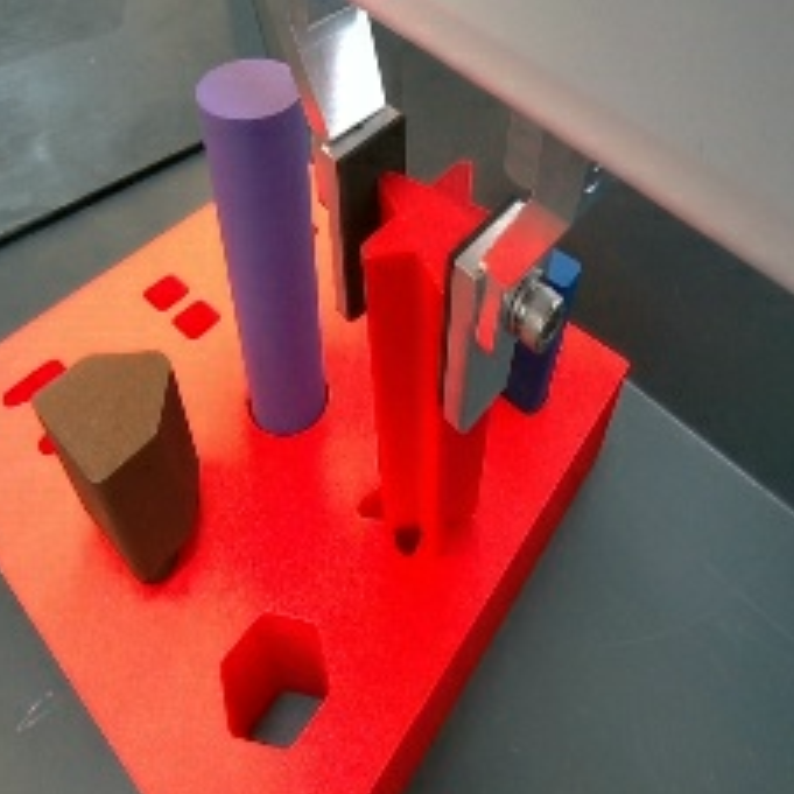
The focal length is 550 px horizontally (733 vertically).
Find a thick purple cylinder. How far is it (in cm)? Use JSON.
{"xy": [250, 113], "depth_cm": 15.6}
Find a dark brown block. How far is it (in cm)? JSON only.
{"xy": [117, 424], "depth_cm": 16.2}
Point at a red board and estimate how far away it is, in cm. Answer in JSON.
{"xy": [285, 571], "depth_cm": 19.6}
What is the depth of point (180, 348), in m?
0.252
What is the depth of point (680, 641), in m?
0.239
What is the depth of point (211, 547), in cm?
20.0
